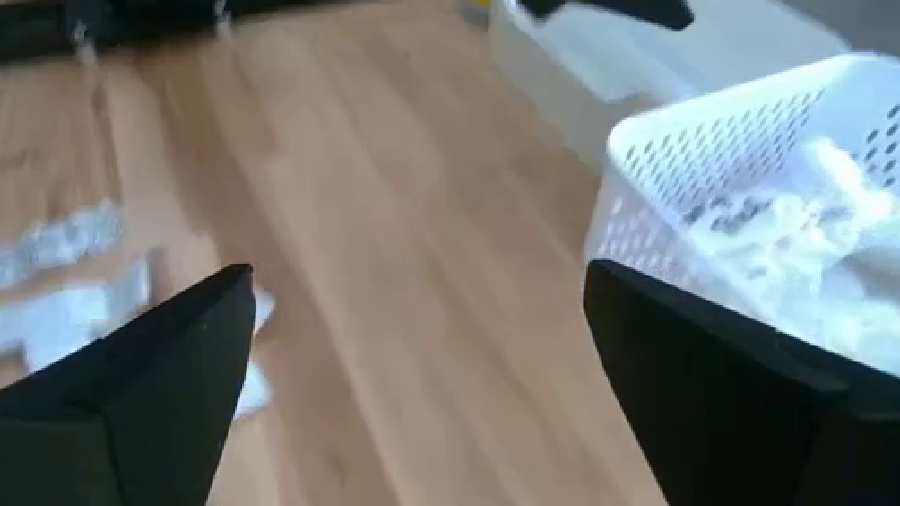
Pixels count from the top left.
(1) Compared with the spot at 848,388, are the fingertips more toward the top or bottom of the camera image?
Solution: top
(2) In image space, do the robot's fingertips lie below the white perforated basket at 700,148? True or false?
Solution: true
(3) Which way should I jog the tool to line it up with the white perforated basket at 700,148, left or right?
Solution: right
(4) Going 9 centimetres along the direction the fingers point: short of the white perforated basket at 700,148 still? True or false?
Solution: true
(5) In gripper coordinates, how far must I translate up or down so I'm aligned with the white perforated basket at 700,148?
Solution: down 3.4 centimetres
